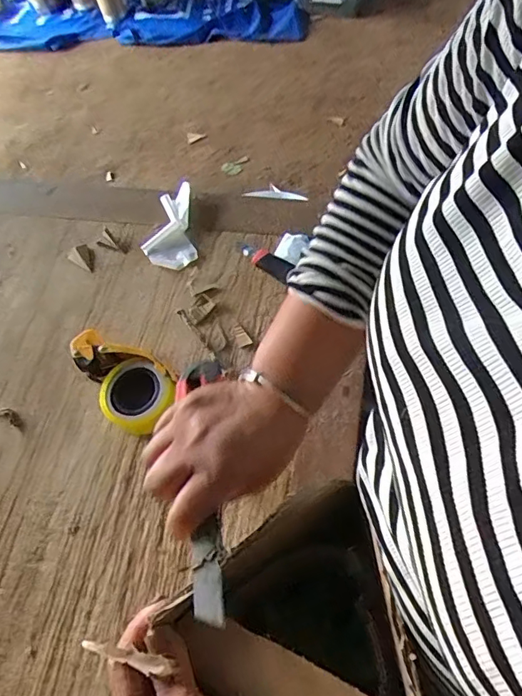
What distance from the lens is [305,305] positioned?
1.215 ft

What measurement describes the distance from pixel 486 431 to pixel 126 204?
34.17 inches

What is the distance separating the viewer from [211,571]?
311mm

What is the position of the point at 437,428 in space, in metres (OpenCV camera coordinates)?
(0.070, 0.032, 0.197)

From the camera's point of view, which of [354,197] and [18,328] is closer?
[354,197]

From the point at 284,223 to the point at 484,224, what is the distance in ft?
2.301

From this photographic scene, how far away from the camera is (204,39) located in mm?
2071

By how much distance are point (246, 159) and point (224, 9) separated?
2.424ft

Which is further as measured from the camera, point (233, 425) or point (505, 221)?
point (233, 425)

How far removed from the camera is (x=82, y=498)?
0.684m

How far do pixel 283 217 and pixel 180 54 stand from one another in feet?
5.002

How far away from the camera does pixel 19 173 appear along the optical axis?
1769mm

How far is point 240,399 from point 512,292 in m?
0.224

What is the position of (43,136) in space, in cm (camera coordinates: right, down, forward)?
(-76.8, -74.9, 173.7)

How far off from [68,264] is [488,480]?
819 mm

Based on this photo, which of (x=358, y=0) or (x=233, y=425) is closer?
(x=233, y=425)

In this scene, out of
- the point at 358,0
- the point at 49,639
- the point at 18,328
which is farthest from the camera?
the point at 358,0

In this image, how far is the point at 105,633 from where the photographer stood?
617 millimetres

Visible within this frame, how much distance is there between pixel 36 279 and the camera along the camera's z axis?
2.772 feet

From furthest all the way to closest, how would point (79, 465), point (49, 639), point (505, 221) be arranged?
point (79, 465) → point (49, 639) → point (505, 221)

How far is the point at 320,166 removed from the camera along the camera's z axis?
1.775m

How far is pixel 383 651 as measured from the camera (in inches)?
12.28

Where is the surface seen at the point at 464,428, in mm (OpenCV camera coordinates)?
(75, 30, 185)
